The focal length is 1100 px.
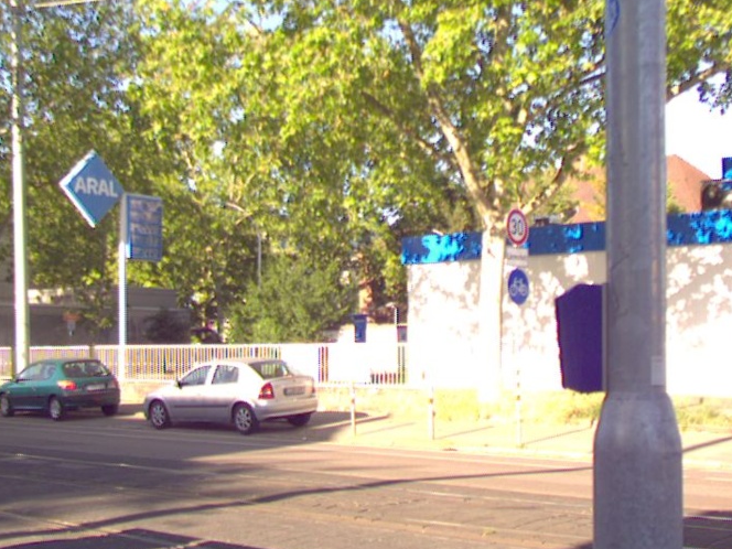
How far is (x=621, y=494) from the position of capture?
1072 centimetres

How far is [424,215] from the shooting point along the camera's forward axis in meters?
60.9

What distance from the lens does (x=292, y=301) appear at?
32.2 metres

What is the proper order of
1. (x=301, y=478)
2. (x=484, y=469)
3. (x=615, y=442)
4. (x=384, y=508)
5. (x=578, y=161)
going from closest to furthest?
(x=384, y=508) < (x=301, y=478) < (x=484, y=469) < (x=615, y=442) < (x=578, y=161)

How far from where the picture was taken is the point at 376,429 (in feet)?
69.4

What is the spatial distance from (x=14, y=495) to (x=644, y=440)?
35.2ft

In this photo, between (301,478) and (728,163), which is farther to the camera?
(728,163)

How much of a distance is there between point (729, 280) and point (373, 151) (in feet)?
26.9

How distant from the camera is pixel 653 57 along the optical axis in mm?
1894

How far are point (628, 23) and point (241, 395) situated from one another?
19.6 m

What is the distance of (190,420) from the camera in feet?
72.6

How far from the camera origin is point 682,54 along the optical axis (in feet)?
6.43

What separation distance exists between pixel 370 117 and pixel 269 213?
3504 centimetres

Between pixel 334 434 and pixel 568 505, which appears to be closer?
pixel 568 505

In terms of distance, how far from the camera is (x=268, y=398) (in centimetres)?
2095

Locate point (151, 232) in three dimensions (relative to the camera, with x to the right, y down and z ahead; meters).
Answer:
(-6.32, -1.18, 32.29)

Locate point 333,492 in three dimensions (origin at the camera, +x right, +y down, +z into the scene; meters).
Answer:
(-0.31, 2.03, 10.44)

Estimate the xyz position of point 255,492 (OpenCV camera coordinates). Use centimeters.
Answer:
(-106, 203, 1043)

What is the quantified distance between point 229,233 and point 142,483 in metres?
46.6

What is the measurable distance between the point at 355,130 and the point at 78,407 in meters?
9.35

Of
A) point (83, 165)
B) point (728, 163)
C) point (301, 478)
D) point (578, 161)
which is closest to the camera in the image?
point (301, 478)

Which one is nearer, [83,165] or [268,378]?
[268,378]

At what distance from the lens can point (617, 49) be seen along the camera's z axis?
1.96 metres
